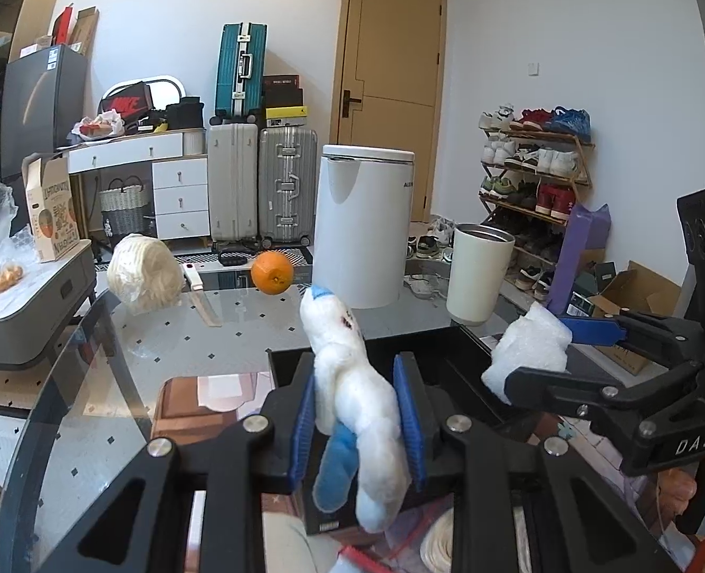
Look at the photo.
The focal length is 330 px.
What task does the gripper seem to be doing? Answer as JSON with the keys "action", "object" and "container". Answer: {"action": "picking up or placing", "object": "white and blue plush toy", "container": "black box"}
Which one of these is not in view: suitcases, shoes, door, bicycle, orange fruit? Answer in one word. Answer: Bicycle
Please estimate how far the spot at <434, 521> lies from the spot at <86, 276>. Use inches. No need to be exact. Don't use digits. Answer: forty-nine inches
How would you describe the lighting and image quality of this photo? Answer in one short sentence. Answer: The room is brightly and evenly lit, and most of the scene is reasonably clear.
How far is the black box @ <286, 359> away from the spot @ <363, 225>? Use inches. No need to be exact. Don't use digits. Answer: nine inches
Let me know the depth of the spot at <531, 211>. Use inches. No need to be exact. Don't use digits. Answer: fifty-eight inches
